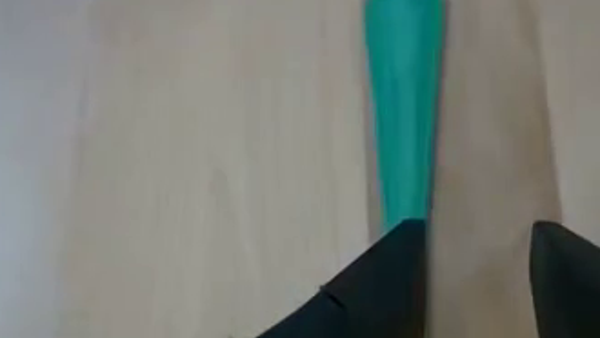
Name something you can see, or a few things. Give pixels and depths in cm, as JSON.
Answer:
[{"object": "green handle", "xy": [406, 188], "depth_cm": 14.2}]

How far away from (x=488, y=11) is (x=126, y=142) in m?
0.112

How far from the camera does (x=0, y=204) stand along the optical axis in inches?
7.86

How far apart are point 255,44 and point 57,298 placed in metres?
0.091

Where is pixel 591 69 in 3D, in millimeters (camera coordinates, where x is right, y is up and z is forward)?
(71, 24, 133)

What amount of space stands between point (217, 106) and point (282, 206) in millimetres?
38

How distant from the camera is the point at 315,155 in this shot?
0.159 m

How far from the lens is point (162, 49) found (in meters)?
0.190

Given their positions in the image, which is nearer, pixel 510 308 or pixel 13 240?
pixel 510 308

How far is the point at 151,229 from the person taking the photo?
174 millimetres

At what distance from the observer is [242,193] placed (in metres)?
0.165

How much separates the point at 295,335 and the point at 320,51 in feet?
0.372

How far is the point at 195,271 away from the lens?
0.541ft

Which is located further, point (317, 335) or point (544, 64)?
point (544, 64)

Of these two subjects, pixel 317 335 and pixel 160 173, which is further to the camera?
pixel 160 173

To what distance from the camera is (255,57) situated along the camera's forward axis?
0.574 feet

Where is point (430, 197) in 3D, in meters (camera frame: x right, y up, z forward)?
(0.032, -0.007, 0.142)

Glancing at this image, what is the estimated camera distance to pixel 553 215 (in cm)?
12.9
